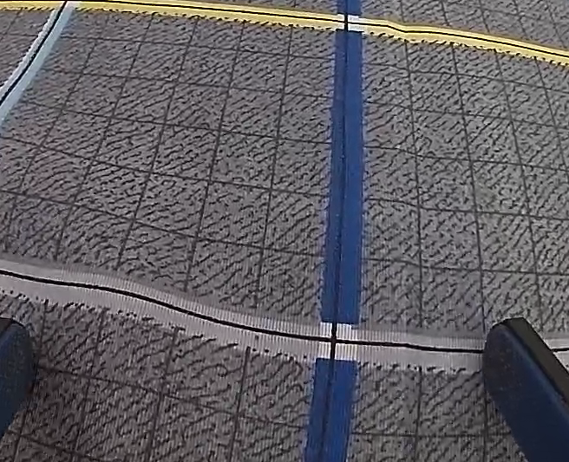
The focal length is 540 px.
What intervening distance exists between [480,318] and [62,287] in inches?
3.92

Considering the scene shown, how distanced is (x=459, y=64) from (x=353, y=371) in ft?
0.354

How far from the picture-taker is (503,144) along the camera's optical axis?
0.148 meters

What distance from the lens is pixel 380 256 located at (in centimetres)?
12.8

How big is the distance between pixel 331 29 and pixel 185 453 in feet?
0.449

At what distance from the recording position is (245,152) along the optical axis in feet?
0.467

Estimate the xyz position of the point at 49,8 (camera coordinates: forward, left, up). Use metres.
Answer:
(0.173, 0.087, 0.082)

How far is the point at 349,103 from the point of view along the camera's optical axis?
153mm

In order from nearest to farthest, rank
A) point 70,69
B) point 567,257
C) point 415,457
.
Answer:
point 415,457 < point 567,257 < point 70,69

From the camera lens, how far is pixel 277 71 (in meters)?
0.158

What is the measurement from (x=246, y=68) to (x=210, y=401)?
0.099m

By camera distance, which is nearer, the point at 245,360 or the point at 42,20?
the point at 245,360

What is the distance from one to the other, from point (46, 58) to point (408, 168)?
12.1 cm

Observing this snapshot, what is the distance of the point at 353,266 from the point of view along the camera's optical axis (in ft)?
0.416

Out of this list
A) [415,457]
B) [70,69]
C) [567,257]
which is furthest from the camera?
[70,69]

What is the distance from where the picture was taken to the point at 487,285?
0.125 m

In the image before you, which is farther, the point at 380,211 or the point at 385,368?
the point at 380,211

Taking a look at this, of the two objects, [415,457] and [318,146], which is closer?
[415,457]

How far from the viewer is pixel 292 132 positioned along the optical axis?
0.147 metres

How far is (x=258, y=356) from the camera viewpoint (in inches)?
4.53

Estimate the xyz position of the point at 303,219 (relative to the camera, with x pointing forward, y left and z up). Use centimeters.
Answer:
(13.3, -0.5, 0.3)

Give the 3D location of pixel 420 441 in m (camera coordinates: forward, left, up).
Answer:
(0.106, -0.029, -0.046)
